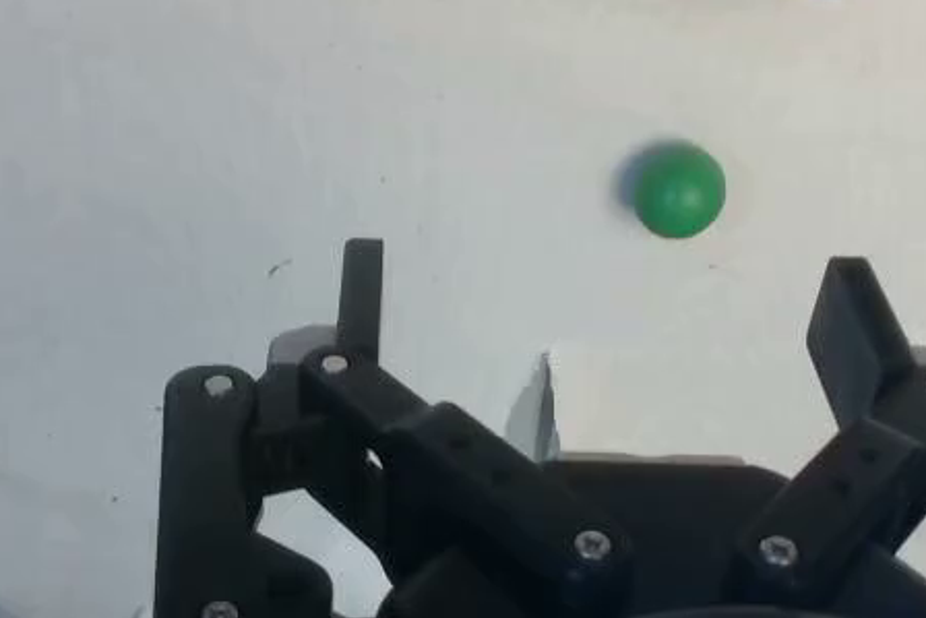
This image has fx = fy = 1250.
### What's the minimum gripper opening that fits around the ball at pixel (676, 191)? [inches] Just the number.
1.6

